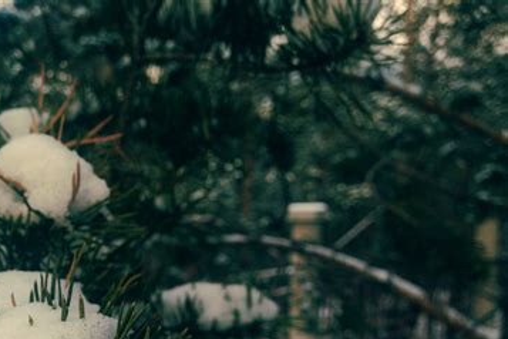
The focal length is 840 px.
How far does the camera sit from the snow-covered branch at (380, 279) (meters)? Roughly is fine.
2.34

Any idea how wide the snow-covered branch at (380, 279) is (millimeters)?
35

